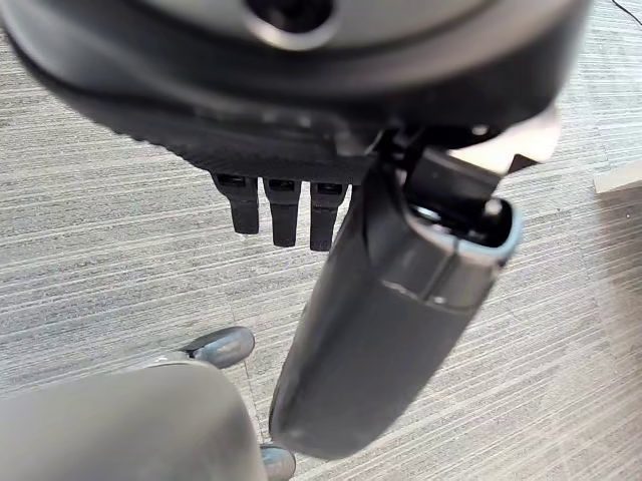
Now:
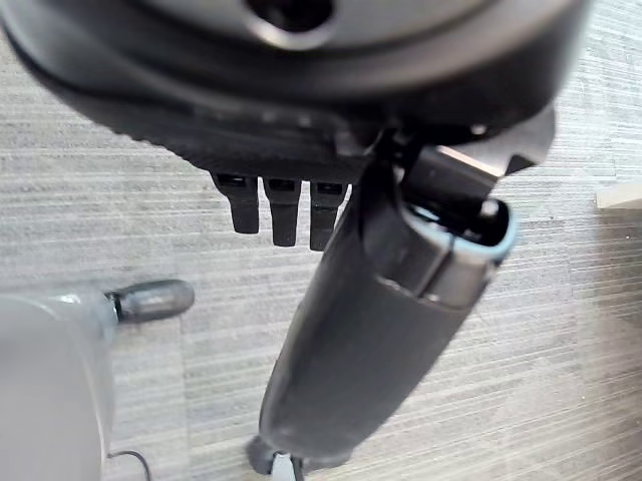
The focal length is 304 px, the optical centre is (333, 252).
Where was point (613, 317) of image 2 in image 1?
[628, 292]
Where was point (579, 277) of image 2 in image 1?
[592, 260]
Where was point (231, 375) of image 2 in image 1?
hidden
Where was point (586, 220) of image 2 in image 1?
[589, 207]
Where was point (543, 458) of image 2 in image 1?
[590, 435]
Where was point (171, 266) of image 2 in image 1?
[228, 314]
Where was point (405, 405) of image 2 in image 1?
[460, 408]
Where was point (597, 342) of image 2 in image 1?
[618, 318]
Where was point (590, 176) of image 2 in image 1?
[585, 166]
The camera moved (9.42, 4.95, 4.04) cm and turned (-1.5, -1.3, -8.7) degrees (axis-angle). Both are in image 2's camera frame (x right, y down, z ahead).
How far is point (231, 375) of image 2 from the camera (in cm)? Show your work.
Same point in image 1: hidden, so can't triangulate
Depth by eye ≈ 58.1 cm
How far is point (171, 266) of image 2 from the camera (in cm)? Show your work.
Same point in image 1: (228, 314)
Lens distortion: small
Without the rotation = (228, 314) rotated by (1.5, 1.3, 8.7) degrees = (229, 289)
Shift in x = 229 - 171 = 58 px
Pixels from centre = 229 - 333 = -104 px
Depth = (focal length · move right - pixels from centre · move ahead) / shift = (304 · 9.42 - (-104) · 4.04) / 58 = (2863.68 - (-420.16)) / 58 = 3283.84 / 58 = 56.6 cm
